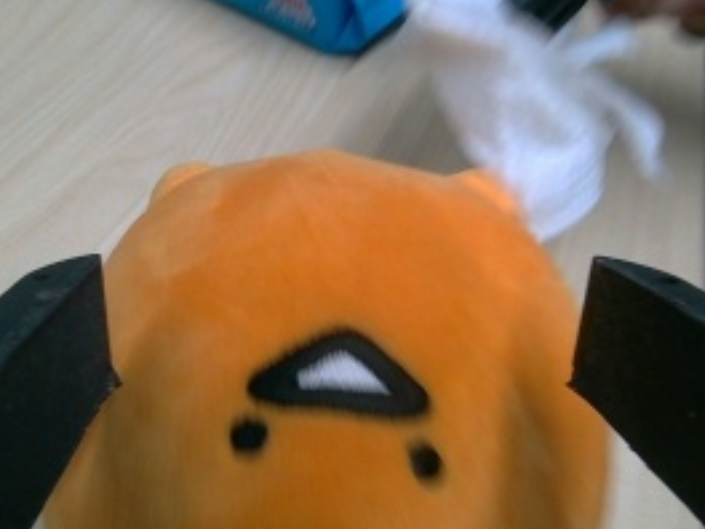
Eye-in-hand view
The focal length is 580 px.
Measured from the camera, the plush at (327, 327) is 4.4 inches away.
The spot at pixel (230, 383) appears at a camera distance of 4.1 inches.
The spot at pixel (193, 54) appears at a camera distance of 11.7 inches.
